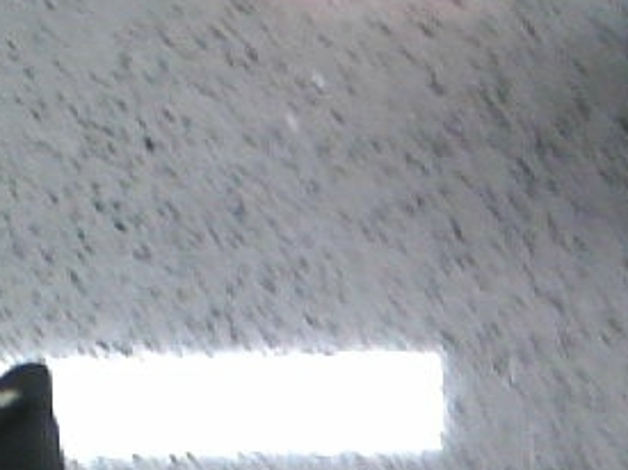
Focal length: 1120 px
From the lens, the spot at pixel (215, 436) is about 0.280 m away.
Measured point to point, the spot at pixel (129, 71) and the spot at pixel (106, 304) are 0.057 m apart.
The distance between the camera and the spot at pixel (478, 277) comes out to 0.264 m.
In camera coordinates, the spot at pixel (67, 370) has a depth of 0.286 m.
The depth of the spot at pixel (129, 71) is 0.277 m.
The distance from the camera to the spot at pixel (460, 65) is 0.261 m.
